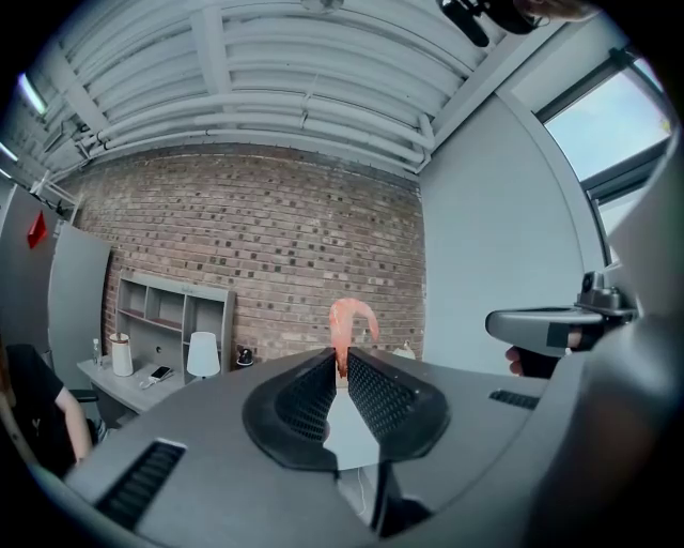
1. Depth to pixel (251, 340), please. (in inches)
34.4 in
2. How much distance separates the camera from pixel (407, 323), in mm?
1165 mm
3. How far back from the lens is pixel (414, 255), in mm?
1290 mm
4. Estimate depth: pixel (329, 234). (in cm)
112.1 cm
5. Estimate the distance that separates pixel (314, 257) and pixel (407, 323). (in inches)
33.7 in
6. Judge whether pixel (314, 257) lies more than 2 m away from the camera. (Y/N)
N
